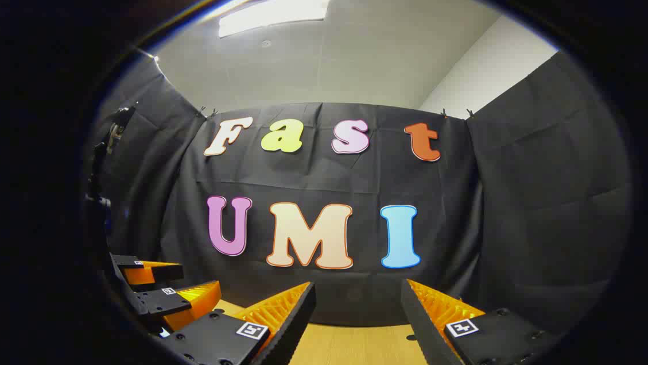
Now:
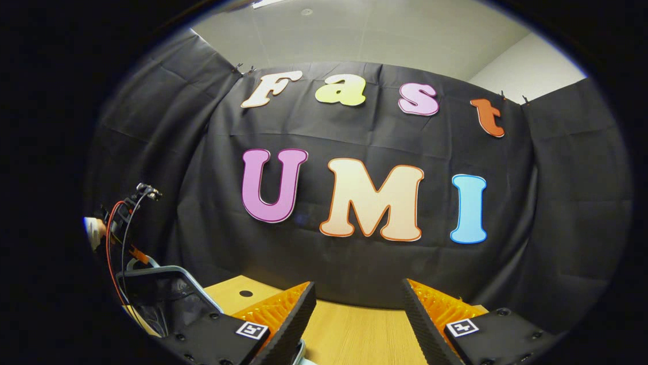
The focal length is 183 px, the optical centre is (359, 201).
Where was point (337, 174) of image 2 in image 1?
[277, 216]
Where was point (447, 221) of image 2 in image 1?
[377, 249]
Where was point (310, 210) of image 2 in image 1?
[259, 246]
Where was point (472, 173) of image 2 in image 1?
[401, 202]
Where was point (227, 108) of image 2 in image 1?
[193, 154]
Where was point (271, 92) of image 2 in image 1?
[227, 140]
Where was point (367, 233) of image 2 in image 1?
[304, 263]
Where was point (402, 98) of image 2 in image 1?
[335, 138]
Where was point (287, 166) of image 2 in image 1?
[238, 212]
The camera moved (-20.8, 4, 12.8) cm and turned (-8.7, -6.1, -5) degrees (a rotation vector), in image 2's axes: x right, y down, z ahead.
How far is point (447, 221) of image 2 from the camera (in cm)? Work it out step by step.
Match in image 1: (377, 249)
Lens distortion: too large to triangulate
Estimated depth ≈ 68.2 cm
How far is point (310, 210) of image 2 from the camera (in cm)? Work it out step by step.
Match in image 1: (259, 246)
Lens distortion: too large to triangulate
Estimated depth ≈ 67.3 cm
